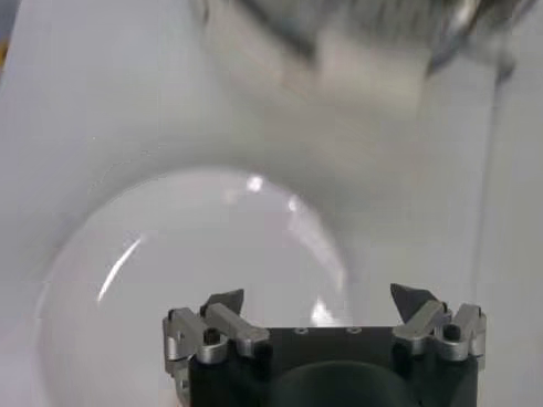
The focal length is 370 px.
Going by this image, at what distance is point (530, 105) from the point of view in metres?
0.524

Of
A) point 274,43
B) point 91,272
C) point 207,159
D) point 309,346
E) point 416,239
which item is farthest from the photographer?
point 416,239

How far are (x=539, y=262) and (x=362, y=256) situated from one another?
0.290m

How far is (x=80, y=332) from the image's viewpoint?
0.367 m

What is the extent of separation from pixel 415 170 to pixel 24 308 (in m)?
0.468

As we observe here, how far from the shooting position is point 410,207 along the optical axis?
47.6 centimetres

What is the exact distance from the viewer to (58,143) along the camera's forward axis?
377 millimetres

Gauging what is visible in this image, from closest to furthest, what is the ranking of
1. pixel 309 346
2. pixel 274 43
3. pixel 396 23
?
pixel 309 346 < pixel 396 23 < pixel 274 43

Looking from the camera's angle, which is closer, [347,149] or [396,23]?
[396,23]

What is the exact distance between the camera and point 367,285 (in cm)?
45.5

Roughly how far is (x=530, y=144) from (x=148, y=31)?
542 millimetres

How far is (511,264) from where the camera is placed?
0.497 metres

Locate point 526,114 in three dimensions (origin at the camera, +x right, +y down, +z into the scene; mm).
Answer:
(391, -137, 524)

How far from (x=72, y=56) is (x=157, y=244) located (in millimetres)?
206

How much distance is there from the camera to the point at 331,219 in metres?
0.446

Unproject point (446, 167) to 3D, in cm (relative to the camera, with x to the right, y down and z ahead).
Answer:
(24.6, -5.1, 49.3)

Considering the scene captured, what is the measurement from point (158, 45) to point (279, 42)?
18.5 centimetres

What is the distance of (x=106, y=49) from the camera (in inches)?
15.39

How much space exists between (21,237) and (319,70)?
1.052 ft

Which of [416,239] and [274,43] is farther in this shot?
[416,239]

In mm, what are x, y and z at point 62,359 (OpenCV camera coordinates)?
(-198, 149, 359)

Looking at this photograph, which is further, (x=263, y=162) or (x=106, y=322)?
(x=263, y=162)

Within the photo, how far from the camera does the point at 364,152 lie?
18.17 inches
